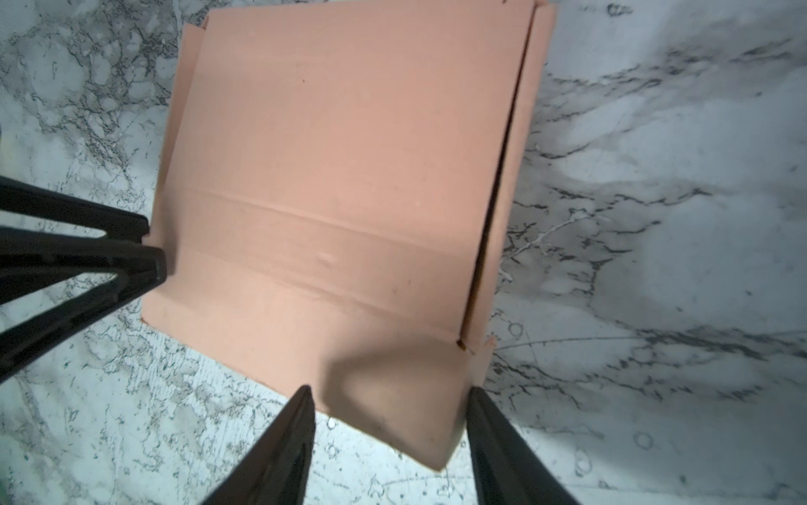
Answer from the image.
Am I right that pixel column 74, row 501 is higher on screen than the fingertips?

no

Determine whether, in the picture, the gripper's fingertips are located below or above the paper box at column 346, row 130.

below

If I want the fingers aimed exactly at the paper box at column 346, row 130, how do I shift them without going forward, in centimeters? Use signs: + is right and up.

(-1.5, 7.5)

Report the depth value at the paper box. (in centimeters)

10.1

